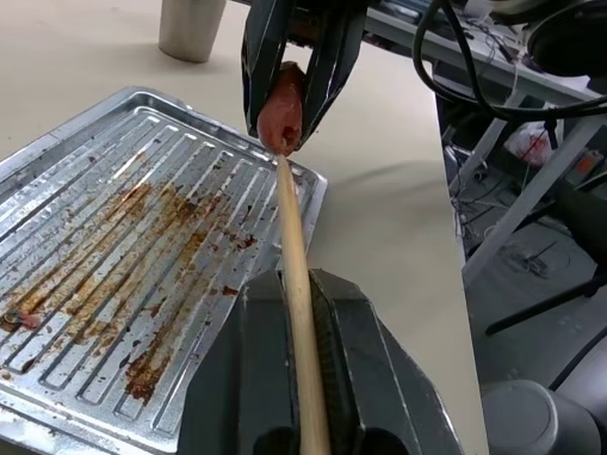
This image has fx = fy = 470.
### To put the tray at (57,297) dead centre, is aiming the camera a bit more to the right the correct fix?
no

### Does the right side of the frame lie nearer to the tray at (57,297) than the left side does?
no

